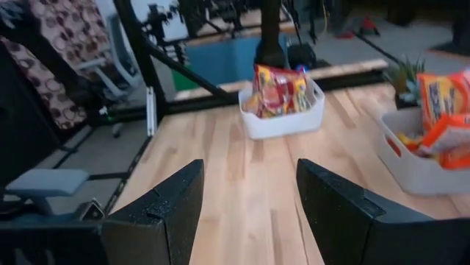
Query: Under 8 inches from my fingertips to the orange packet @ (448, 135)?
Result: no
Query: Under 7 inches from my fingertips to the white bin @ (423, 179)?
Result: no
